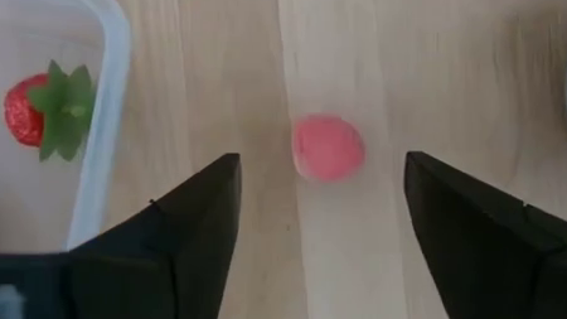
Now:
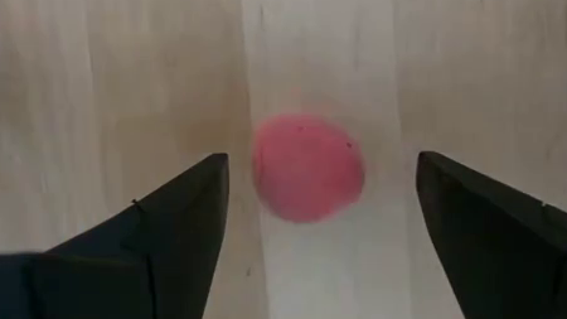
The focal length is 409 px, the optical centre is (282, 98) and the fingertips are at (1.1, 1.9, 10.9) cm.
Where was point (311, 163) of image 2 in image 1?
[331, 145]
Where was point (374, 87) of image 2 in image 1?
[369, 98]
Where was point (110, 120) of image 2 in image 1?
[196, 123]
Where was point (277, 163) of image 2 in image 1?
[311, 144]
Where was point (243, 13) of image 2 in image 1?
[284, 55]
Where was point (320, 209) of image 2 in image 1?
[337, 176]
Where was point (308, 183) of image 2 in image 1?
[329, 158]
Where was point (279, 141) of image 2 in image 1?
[311, 130]
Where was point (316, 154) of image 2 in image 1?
[334, 138]
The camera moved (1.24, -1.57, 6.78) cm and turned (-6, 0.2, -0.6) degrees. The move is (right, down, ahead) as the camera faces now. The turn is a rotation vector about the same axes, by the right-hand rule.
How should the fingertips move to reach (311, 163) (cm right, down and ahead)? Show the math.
Match in image 1: (331, 145)
Lens distortion: small
Without the rotation = (331, 145) rotated by (6, -0.2, 0.6) degrees = (329, 102)
Shift in y = 102 - 163 = -61 px
Pixels from centre = 102 - 98 = 4 px
Depth = (focal length * move down - pixels from centre * move ahead) / shift = (409 * (-1.57) - 4 * 6.78) / (-61) = (-642.13 - 27.12) / (-61) = -669.25 / (-61) = 11.0 cm
Right of the camera = (x - centre x) * depth / focal length = (311 - 282) * 11.0 / 409 = 0.8 cm
Down from the camera = (y - centre y) * depth / focal length = (163 - 98) * 11.0 / 409 = 1.7 cm
Offset = (right, down, depth) - fingertips = (0.8, 1.7, 11.0) - (1.1, 1.9, 10.9) = (-0.3, -0.2, 0.1) cm
Between the fingers? yes
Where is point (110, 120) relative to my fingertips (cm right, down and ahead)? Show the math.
Match in image 1: (196, 123)
Lens distortion: small
Without the rotation = (196, 123) rotated by (6, -0.2, 0.6) degrees = (195, 79)
Shift in x = 195 - 110 = 85 px
Pixels from centre = 195 - 282 = -87 px
Depth = (focal length * move right - pixels from centre * move ahead) / shift = (409 * 1.24 - (-87) * 6.78) / 85 = (507.16 - (-589.86)) / 85 = 1097.02 / 85 = 12.9 cm
Right of the camera = (x - centre x) * depth / focal length = (110 - 282) * 12.9 / 409 = -5.4 cm
Down from the camera = (y - centre y) * depth / focal length = (120 - 98) * 12.9 / 409 = 0.7 cm
Offset = (right, down, depth) - fingertips = (-5.4, 0.7, 12.9) - (1.1, 1.9, 10.9) = (-6.5, -1.2, 2.0) cm
Between the fingers? no
